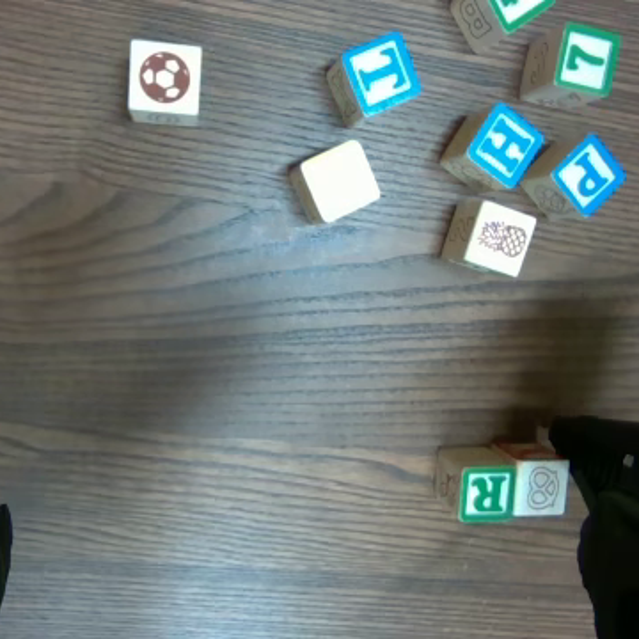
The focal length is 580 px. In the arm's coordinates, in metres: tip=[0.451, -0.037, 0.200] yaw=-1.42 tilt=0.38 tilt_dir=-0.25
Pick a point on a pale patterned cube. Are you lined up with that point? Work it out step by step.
Pale patterned cube: at (162, 63)
Where the gripper would land: (209, 344)
Offset right in the image ≈ -0.022 m
Offset up in the image ≈ 0.128 m
Image right, in the arm's axes = (cos(yaw), sin(yaw)) = (cos(-1.42), sin(-1.42)) = (0.150, -0.989)
Image up, in the arm's axes = (-sin(yaw), cos(yaw)) = (0.989, 0.150)
Move = offset right * image right + offset up * image up = -0.022 * (0.150, -0.989) + 0.128 * (0.989, 0.150) = (0.123, 0.041) m
New position = tip + move = (0.451, -0.037) + (0.123, 0.041) = (0.574, 0.004) m
Distance to move = sqrt(0.123^2 + 0.041^2) = 0.130 m
Lined up (within 0.02 m)? 0.130 >= 0.02, so no
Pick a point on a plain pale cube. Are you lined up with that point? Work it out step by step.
Plain pale cube: at (332, 178)
Where the gripper would land: (209, 344)
Offset right in the image ≈ 0.055 m
Offset up in the image ≈ 0.081 m
Image right, in the arm's axes = (cos(yaw), sin(yaw)) = (cos(-1.42), sin(-1.42)) = (0.150, -0.989)
Image up, in the arm's axes = (-sin(yaw), cos(yaw)) = (0.989, 0.150)
Move = offset right * image right + offset up * image up = 0.055 * (0.150, -0.989) + 0.081 * (0.989, 0.150) = (0.088, -0.042) m
New position = tip + move = (0.451, -0.037) + (0.088, -0.042) = (0.539, -0.079) m
Distance to move = sqrt(0.088^2 + (-0.042)^2) = 0.098 m
Lined up (within 0.02 m)? 0.098 >= 0.02, so no
